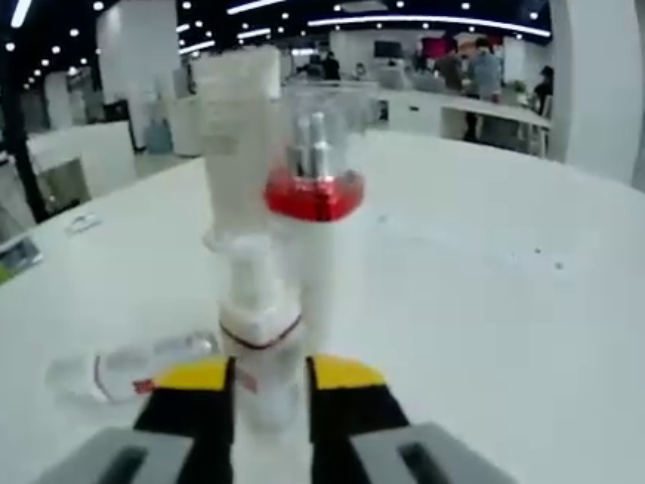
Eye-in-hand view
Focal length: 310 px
(1) What is the distance between the camera and the surface at (x=274, y=197)?
Solution: 125 mm
(2) How far back from the lens is the red-collared bottle at pixel (x=309, y=209)?
Solution: 118 mm
(3) Find the depth of the small pump bottle at pixel (x=258, y=327).
Solution: 100 mm
(4) does the camera sit more than 57 mm from the tall white tube at pixel (x=234, y=150)
Solution: Yes
(5) How far off is the surface at (x=138, y=163) from whoever took this picture?
Solution: 3289 mm
